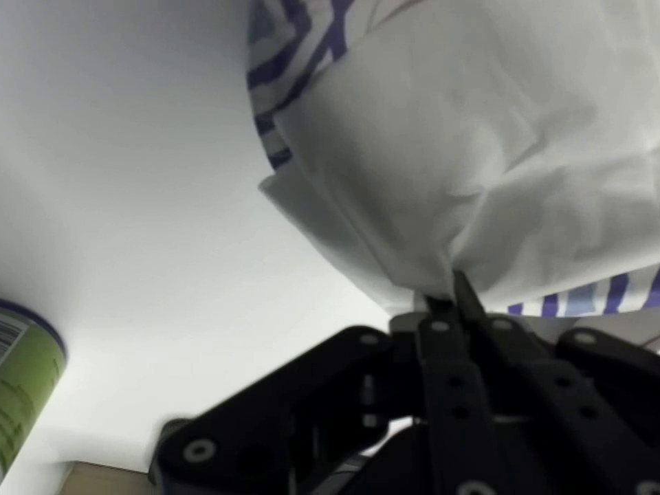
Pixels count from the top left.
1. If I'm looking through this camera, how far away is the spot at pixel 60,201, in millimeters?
184 mm
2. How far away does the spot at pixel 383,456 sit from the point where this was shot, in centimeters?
8.7 cm
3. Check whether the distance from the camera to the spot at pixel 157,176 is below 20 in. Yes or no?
yes
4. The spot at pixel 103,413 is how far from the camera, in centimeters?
24.1 cm
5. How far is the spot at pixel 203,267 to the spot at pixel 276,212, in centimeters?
3.8 cm
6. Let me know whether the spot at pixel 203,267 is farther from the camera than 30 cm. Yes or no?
no
